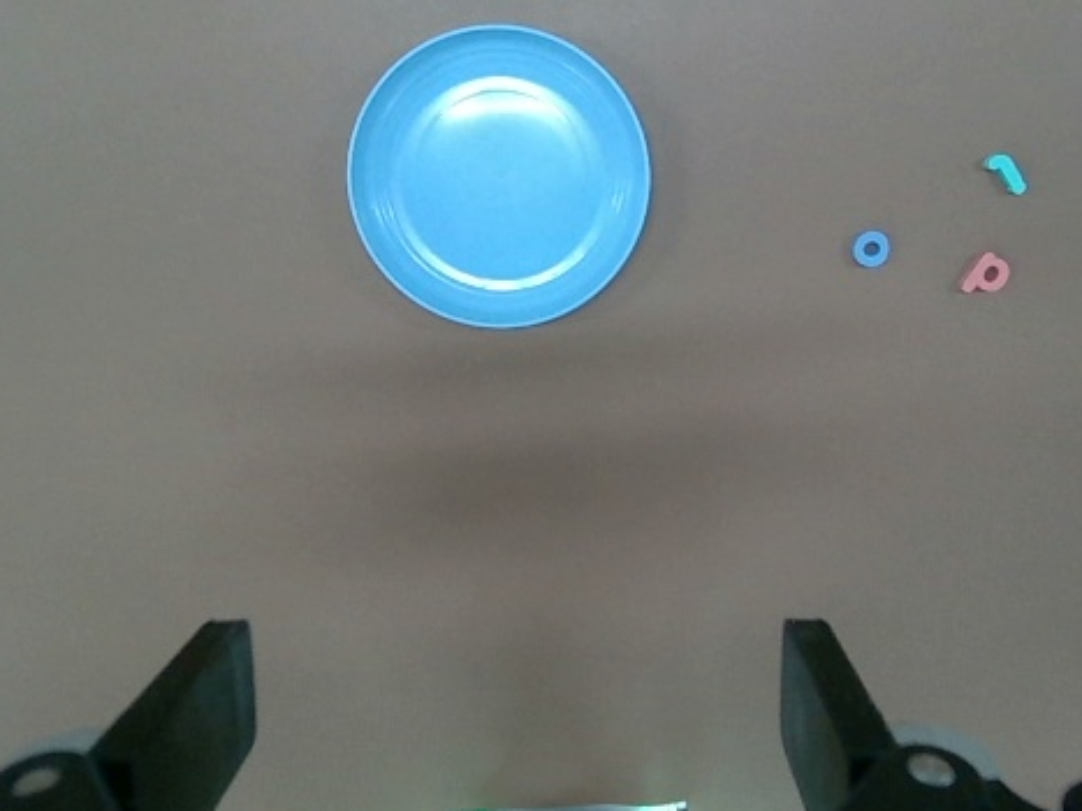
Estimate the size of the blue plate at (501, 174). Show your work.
Actual size ~ 19.7 cm
Edge pixels: (499, 26), (499, 327)
Apparent size = 327 - 26 = 301 px
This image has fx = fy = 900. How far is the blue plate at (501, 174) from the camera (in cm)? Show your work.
Depth = focal length * actual size / apparent size = 900 * 19.7 / 301 = 58.9 cm
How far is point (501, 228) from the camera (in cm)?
61.1
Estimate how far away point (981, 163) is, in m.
0.615
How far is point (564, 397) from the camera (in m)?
0.640
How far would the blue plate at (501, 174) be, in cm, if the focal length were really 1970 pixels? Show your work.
Depth = focal length * actual size / apparent size = 1970 * 19.7 / 301 = 128.9 cm
